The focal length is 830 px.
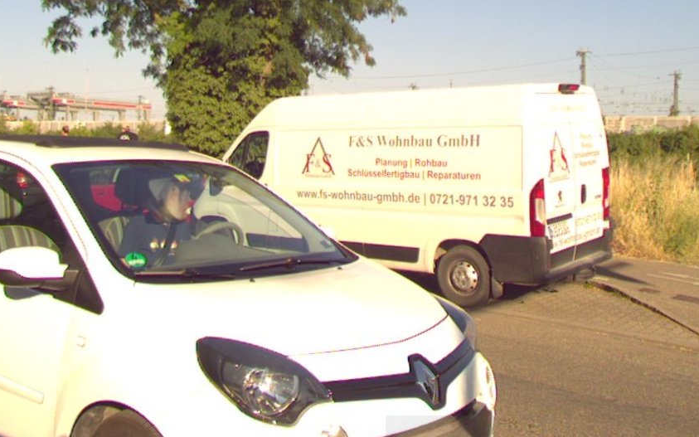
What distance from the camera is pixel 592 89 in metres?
10.1

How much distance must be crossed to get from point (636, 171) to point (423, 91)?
242 inches

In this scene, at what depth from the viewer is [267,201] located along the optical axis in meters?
4.02

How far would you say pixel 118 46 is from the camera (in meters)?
22.3

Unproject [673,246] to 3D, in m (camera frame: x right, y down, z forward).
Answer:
(4.96, 0.39, 13.11)

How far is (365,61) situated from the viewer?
2180 centimetres

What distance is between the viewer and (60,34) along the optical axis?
846 inches

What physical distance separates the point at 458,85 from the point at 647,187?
6.10 meters

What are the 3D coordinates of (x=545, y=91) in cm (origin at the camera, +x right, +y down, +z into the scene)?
(210, -134, 894)

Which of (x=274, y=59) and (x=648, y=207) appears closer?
(x=648, y=207)

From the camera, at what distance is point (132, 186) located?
4.33 meters

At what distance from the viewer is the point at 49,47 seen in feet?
69.6

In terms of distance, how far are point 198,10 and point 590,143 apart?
1398cm

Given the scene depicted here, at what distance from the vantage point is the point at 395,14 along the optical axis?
21.7 m

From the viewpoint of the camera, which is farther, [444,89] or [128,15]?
[128,15]

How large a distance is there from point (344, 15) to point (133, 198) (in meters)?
17.3

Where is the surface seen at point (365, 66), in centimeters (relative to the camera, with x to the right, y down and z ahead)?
(42, -395, 2183)

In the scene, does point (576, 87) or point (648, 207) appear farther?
point (648, 207)

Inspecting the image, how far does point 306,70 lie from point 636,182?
10.8 metres

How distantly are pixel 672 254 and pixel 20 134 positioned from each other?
1108 centimetres

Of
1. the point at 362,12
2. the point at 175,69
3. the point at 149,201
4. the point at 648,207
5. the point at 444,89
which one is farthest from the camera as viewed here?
the point at 175,69

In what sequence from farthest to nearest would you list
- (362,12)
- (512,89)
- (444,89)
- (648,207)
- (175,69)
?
(175,69) → (362,12) → (648,207) → (444,89) → (512,89)

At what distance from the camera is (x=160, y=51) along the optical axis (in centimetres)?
2324
